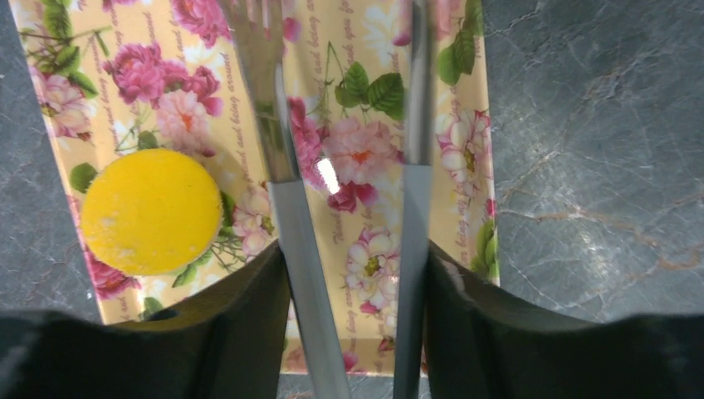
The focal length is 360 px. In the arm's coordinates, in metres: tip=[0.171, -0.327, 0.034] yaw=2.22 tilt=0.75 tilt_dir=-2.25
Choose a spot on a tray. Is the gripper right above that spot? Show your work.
Tray: pixel (130, 58)
Going straight down, the gripper lands at: (363, 232)
Offset right in the picture ≈ -0.117 m
Offset up in the picture ≈ 0.084 m
Picture right, in the arm's axes = (cos(yaw), sin(yaw)) = (cos(2.22), sin(2.22)) = (-0.605, 0.797)
Picture up, in the arm's axes = (-sin(yaw), cos(yaw)) = (-0.797, -0.605)
Move = offset right * picture right + offset up * picture up = -0.117 * (-0.605, 0.797) + 0.084 * (-0.797, -0.605) = (0.004, -0.144) m
New position = tip + move = (0.171, -0.327) + (0.004, -0.144) = (0.175, -0.471) m
Length of the move = sqrt(0.004^2 + (-0.144)^2) = 0.144 m
Lined up (within 0.02 m)? 0.144 >= 0.02, so no
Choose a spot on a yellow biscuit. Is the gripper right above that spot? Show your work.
Yellow biscuit: pixel (153, 205)
Going straight down, the gripper lands at: (363, 232)
Offset right in the picture ≈ -0.083 m
Offset up in the picture ≈ 0.016 m
Picture right, in the arm's axes = (cos(yaw), sin(yaw)) = (cos(2.22), sin(2.22)) = (-0.605, 0.797)
Picture up, in the arm's axes = (-sin(yaw), cos(yaw)) = (-0.797, -0.605)
Move = offset right * picture right + offset up * picture up = -0.083 * (-0.605, 0.797) + 0.016 * (-0.797, -0.605) = (0.037, -0.076) m
New position = tip + move = (0.171, -0.327) + (0.037, -0.076) = (0.208, -0.403) m
Length of the move = sqrt(0.037^2 + (-0.076)^2) = 0.085 m
Lined up (within 0.02 m)? 0.085 >= 0.02, so no
